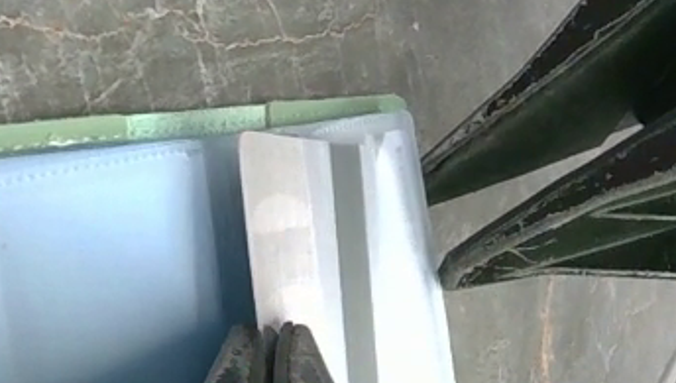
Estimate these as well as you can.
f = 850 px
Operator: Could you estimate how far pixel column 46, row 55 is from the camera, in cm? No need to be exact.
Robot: 13 centimetres
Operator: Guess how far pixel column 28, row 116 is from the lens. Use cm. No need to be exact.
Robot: 13 centimetres
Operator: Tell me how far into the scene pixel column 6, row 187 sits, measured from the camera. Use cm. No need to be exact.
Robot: 12 centimetres
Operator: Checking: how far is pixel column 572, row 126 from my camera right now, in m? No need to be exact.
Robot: 0.22 metres
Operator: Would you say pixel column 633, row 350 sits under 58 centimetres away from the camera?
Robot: yes
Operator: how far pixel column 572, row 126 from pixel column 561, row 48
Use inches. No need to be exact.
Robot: 1 inch
